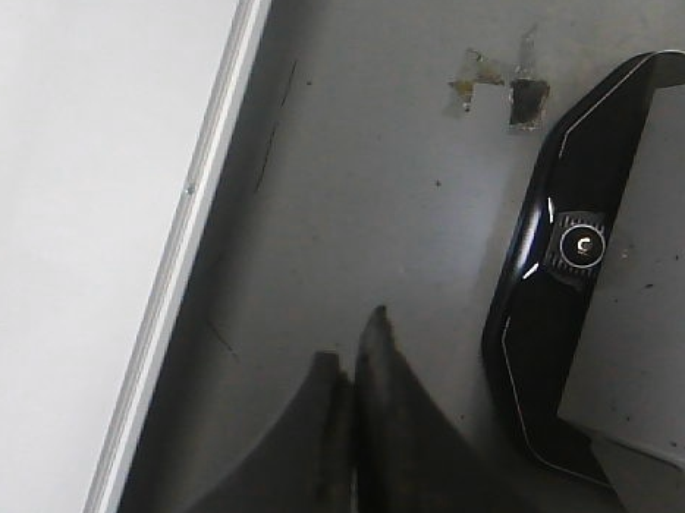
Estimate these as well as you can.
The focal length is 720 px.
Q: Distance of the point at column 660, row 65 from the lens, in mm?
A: 828mm or so.
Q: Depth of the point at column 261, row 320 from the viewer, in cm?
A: 101.0cm.
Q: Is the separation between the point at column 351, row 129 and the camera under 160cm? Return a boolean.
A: True
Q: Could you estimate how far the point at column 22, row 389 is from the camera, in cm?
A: Estimated at 31.4cm.
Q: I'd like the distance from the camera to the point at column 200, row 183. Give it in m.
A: Around 0.353m.
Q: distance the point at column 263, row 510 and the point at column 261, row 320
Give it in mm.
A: The distance is about 949mm.
